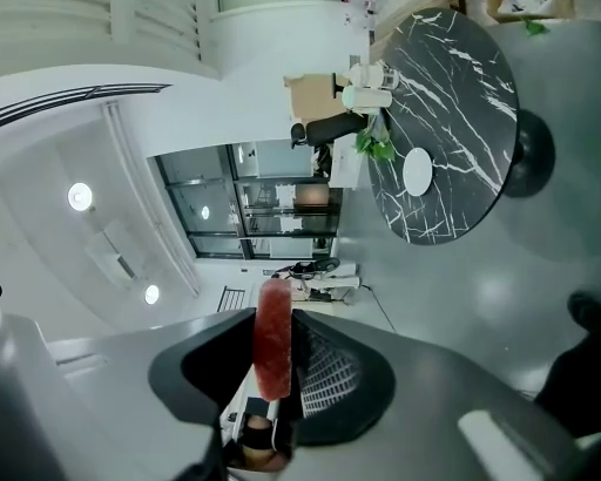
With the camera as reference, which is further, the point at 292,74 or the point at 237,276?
the point at 237,276

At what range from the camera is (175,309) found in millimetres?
5305

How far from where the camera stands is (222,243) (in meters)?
5.269

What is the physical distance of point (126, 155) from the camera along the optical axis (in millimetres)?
2492

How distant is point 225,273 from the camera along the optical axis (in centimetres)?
566.8

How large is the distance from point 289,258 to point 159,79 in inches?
207.83

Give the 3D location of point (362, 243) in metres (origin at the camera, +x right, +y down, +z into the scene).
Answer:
(1.079, 0.059, 3.063)

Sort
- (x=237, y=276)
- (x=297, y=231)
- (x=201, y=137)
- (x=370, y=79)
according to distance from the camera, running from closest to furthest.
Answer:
(x=370, y=79)
(x=201, y=137)
(x=297, y=231)
(x=237, y=276)

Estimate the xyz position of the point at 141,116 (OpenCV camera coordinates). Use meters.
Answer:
(-3.248, -2.540, 2.267)

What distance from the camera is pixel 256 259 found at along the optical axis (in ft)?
18.379

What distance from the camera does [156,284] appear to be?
4.662 m

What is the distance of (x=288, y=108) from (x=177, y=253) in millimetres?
4978

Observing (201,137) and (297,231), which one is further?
(297,231)

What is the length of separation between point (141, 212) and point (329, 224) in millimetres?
5175

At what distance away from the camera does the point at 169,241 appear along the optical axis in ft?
14.135

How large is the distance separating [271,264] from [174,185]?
3653mm

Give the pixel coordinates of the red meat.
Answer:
[272,338]

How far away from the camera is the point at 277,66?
2.099 metres
